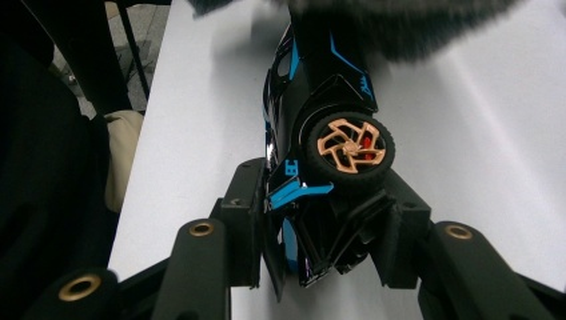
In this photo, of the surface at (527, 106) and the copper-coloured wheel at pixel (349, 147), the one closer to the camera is the copper-coloured wheel at pixel (349, 147).
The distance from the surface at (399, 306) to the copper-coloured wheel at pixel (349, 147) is 7.9 cm.
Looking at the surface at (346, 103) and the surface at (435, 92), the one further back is the surface at (435, 92).
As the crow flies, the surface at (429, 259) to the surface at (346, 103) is 4.2 cm.
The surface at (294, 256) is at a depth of 8.4 cm.
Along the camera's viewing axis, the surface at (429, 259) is 6.3 cm out.
